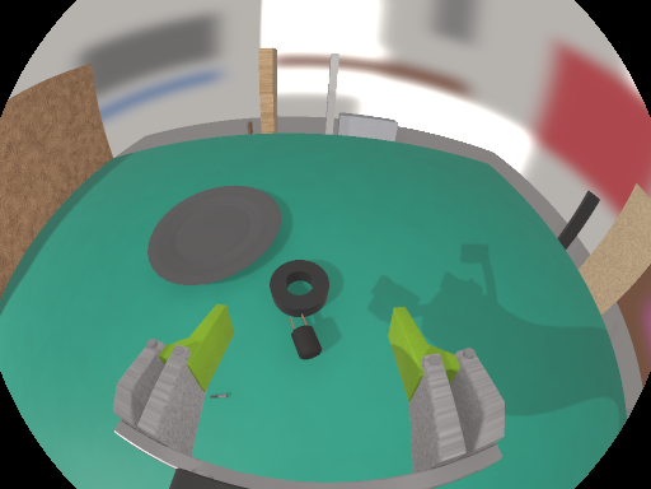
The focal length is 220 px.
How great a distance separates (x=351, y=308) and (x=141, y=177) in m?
0.66

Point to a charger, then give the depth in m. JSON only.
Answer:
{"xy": [305, 341], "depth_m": 0.182}

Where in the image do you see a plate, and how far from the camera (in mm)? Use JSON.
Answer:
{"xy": [214, 234], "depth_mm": 301}

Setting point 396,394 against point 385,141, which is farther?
point 385,141

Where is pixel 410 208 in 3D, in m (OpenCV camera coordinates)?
(0.161, -0.069, 0.388)

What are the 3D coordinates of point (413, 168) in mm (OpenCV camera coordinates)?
(236, -202, 523)

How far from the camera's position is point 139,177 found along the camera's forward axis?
451mm

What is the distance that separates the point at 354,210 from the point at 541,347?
1.295 feet

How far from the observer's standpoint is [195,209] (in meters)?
0.34

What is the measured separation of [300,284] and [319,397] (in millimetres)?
133

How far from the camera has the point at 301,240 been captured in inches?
12.23

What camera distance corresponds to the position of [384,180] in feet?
1.50

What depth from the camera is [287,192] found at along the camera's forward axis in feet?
1.30

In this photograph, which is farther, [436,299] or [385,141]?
[385,141]

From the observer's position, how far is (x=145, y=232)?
30.1 cm

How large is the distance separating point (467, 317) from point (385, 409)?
0.16 m

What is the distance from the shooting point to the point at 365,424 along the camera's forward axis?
15.0 centimetres

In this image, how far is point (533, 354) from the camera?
18.0 centimetres
